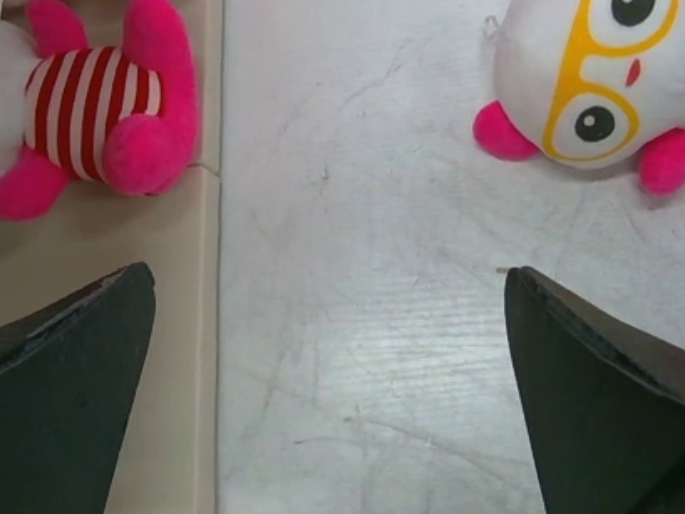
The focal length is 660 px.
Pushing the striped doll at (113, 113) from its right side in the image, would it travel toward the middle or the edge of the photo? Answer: The edge
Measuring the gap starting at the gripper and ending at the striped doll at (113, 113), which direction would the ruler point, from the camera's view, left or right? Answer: Left
